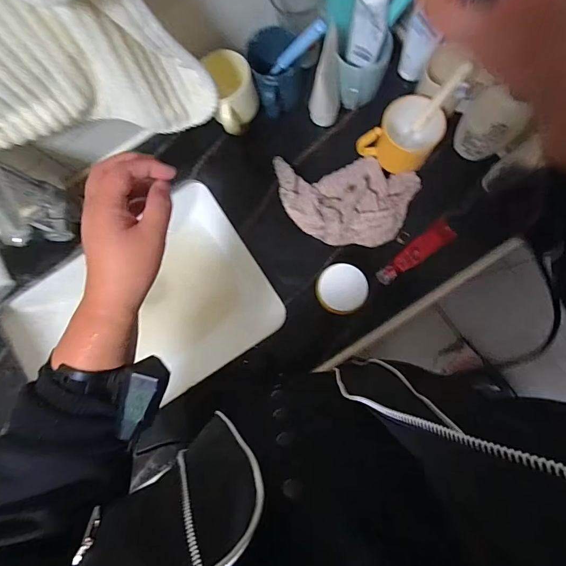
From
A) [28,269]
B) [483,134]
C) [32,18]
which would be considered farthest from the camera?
[28,269]

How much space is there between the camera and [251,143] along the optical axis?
0.674 meters

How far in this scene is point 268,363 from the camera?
63.5 centimetres

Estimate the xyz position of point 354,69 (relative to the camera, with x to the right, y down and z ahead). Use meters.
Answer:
(0.105, -0.315, 0.531)

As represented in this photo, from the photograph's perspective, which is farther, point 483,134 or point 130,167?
point 483,134

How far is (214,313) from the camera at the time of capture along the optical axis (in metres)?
0.722

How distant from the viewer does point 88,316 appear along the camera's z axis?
0.307 m

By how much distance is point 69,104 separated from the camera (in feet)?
1.597

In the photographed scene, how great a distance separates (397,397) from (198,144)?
0.525m

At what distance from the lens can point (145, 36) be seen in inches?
15.43

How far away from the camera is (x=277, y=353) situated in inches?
25.20

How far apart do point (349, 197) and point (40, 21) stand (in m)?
0.425

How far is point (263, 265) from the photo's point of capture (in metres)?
0.606

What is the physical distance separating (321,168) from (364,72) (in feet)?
0.617

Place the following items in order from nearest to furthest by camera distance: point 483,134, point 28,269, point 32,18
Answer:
point 32,18 < point 483,134 < point 28,269

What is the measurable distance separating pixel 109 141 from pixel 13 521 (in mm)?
569

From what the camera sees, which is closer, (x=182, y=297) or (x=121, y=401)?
(x=121, y=401)

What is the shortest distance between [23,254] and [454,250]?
72.7 cm

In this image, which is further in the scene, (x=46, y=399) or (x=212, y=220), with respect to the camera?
(x=212, y=220)

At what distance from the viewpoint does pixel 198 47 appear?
1.737 ft

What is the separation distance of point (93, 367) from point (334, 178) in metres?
0.453

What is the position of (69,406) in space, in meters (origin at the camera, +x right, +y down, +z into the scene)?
(-0.170, 0.098, 0.296)

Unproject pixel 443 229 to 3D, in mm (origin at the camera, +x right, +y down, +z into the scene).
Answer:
(252, -85, 574)
